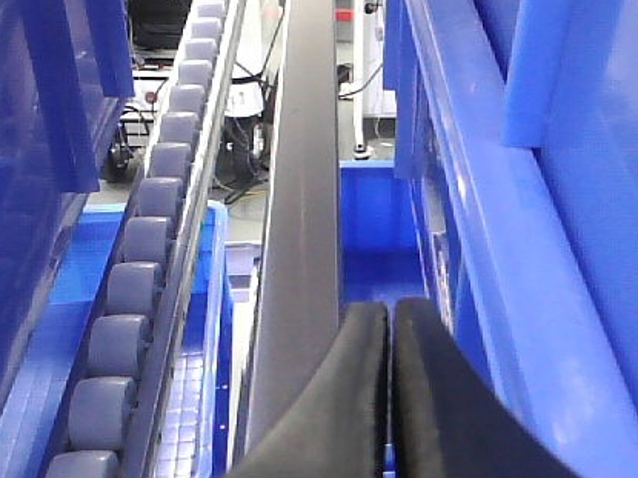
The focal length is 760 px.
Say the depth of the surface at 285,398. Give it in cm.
30.9 cm
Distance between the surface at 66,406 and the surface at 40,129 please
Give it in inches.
5.1 in
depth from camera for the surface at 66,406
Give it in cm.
35.7 cm
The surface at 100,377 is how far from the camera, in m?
0.358 m
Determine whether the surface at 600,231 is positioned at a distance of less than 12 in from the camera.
yes
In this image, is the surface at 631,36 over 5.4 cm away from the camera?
yes
